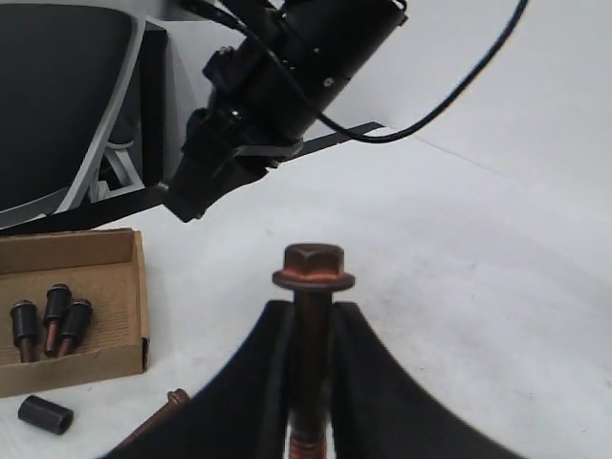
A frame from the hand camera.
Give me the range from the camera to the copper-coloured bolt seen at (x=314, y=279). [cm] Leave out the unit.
10.8

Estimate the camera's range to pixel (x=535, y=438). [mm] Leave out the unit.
393

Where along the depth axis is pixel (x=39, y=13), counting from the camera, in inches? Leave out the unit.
27.1

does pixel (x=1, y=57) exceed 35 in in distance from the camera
no

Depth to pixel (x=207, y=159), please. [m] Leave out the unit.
0.286

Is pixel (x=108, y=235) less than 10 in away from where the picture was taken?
no

